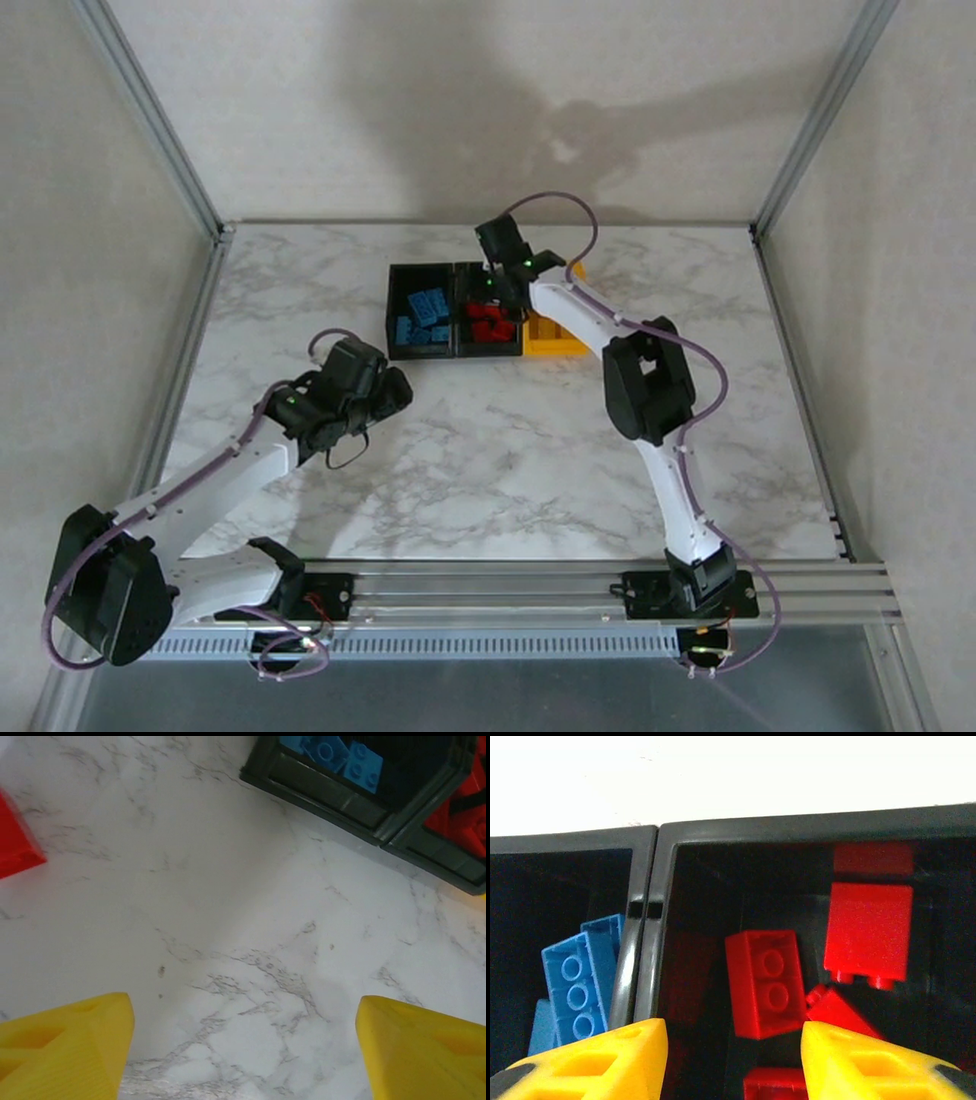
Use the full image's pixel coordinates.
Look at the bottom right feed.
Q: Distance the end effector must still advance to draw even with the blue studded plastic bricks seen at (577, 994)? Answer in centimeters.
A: Around 5.9 cm forward.
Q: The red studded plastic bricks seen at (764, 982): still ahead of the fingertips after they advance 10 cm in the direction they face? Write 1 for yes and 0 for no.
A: 0
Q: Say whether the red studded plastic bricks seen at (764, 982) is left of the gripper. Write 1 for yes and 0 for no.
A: 0
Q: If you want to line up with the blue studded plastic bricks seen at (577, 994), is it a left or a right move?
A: Should be left.
